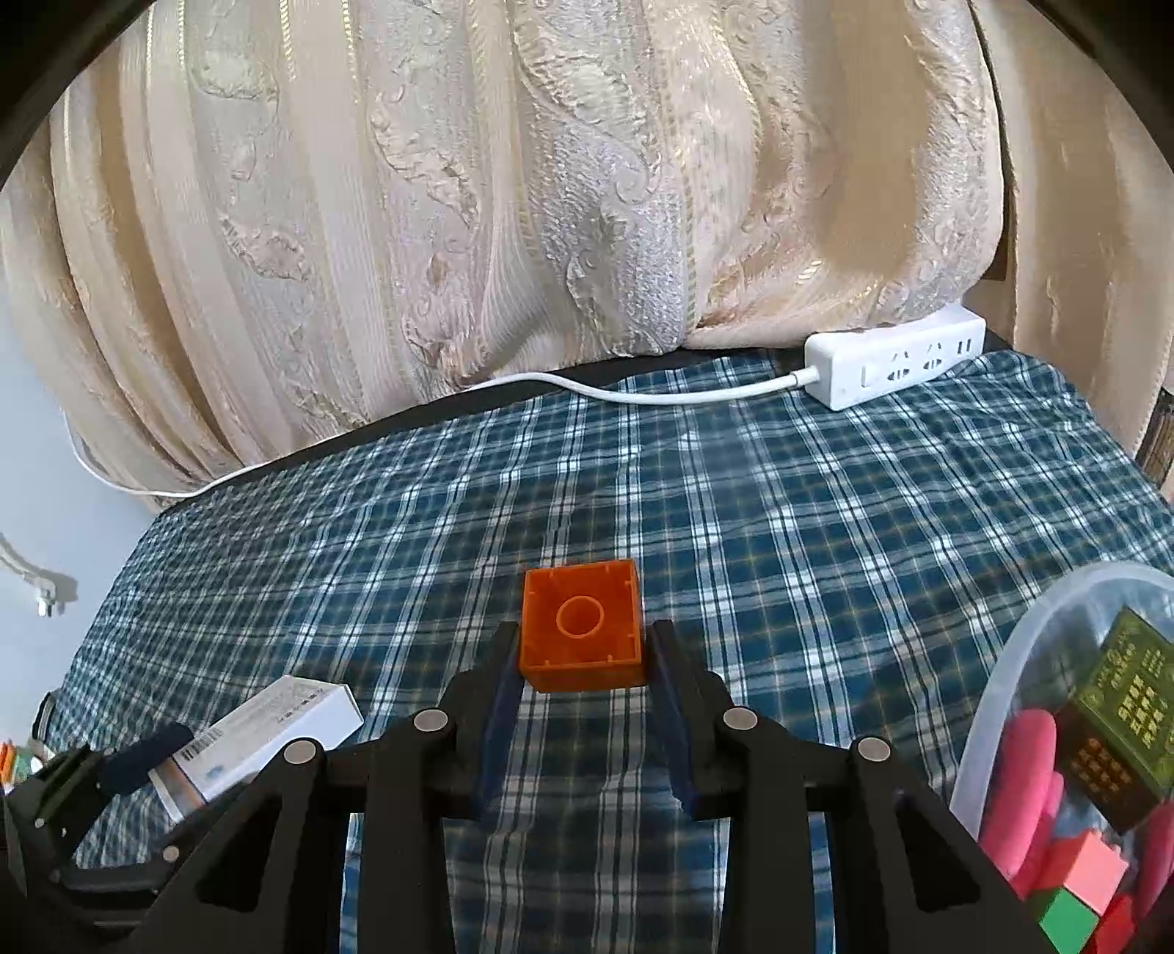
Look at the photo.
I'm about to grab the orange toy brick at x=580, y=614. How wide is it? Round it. 3 centimeters
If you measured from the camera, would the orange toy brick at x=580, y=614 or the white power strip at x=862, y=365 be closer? the orange toy brick
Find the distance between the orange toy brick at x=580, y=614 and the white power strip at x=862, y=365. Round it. 25 centimeters
